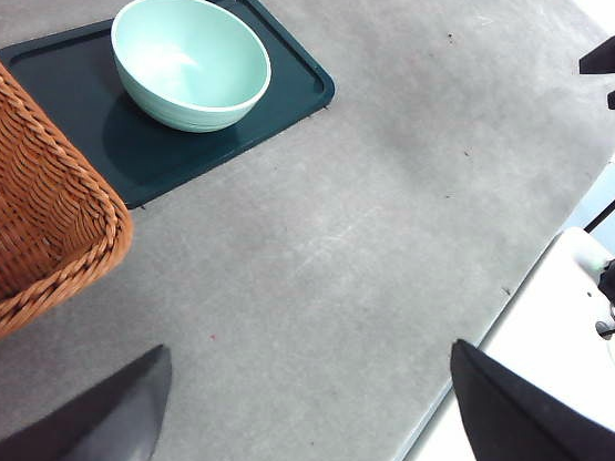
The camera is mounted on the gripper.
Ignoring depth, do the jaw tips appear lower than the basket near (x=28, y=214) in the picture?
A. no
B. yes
B.
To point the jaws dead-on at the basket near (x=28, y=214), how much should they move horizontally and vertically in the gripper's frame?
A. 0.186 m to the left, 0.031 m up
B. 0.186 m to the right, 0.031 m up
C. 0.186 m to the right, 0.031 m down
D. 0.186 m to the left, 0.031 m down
D.
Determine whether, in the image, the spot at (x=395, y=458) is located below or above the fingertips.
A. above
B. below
B.
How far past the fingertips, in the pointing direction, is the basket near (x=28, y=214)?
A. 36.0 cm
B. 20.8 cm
B.
